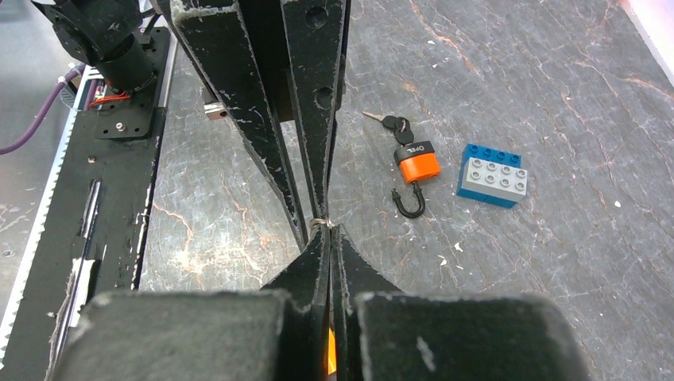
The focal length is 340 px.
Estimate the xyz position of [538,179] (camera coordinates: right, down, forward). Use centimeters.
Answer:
(24.7, -1.4, 41.5)

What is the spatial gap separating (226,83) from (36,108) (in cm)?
50.1

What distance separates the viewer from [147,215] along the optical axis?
0.399 metres

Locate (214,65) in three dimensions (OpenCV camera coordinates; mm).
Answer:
(-43, -45, 121)

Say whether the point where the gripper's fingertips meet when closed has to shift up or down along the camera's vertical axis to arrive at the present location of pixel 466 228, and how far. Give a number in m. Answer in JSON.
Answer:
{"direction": "down", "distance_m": 0.025}

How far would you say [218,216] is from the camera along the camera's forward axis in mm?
398

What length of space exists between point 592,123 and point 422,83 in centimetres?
22.8

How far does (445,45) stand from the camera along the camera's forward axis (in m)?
0.509

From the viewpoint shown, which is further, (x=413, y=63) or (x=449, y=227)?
(x=413, y=63)

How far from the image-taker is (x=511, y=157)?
1.315 ft

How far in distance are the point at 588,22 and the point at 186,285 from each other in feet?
2.236

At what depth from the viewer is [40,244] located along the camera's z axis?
0.380 meters

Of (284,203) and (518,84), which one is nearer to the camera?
(284,203)

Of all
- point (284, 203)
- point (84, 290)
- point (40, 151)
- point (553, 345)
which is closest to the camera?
point (553, 345)

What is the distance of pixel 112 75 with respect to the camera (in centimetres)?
42.9

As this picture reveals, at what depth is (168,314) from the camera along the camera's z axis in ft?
0.108

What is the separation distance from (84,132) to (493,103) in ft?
1.777

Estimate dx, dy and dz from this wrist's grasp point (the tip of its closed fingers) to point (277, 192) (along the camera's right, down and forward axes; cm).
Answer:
(-2.5, -1.6, 1.1)

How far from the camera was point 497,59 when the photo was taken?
0.497 metres

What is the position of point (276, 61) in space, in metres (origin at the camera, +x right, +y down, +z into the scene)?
(-0.023, -0.052, 0.136)

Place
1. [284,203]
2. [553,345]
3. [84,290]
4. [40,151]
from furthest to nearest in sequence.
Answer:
[40,151], [84,290], [284,203], [553,345]

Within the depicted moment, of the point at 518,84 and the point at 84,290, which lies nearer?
the point at 84,290

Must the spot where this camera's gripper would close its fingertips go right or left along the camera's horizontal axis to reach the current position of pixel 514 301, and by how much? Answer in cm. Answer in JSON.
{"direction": "right", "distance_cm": 1.9}

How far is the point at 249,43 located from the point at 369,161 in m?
0.318

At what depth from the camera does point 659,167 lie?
1.383 ft

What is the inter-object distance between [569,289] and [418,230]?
0.550 feet

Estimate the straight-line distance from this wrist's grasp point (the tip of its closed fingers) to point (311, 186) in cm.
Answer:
2.3
